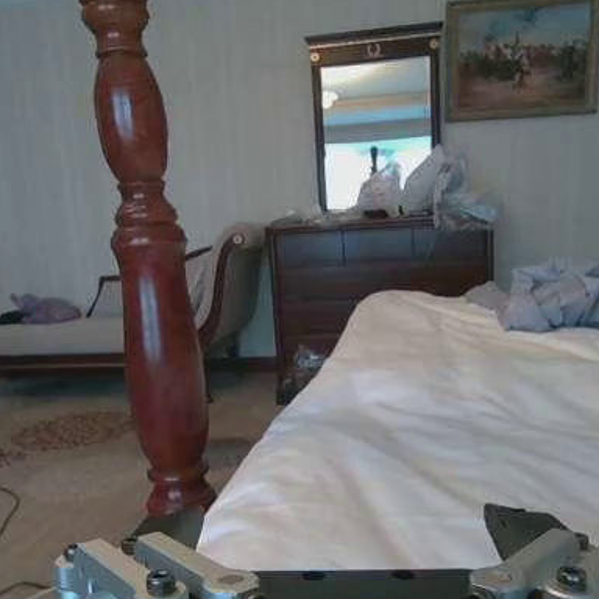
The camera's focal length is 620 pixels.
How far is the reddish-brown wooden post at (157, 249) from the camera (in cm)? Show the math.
True size ≈ 7.9 cm
Edges: (116, 254), (184, 246)
Size in pixels = √((184 - 116)² + (254 - 246)²) = 68 px
Depth = focal length × true size / size in pixels = 620 × 7.9 / 68 = 72.0 cm
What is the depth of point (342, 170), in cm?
347.9
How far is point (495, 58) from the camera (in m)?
3.27
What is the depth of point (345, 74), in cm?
336.1
